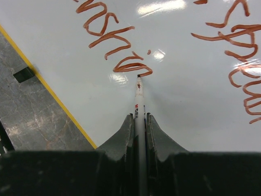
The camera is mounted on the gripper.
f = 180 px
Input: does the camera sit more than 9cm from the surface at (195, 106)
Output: Yes
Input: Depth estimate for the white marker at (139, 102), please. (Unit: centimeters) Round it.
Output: 15cm
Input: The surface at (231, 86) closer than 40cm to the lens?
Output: Yes
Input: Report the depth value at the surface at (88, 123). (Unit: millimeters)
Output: 245mm
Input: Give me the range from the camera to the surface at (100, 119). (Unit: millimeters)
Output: 234mm
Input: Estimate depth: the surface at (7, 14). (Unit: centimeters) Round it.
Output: 20cm
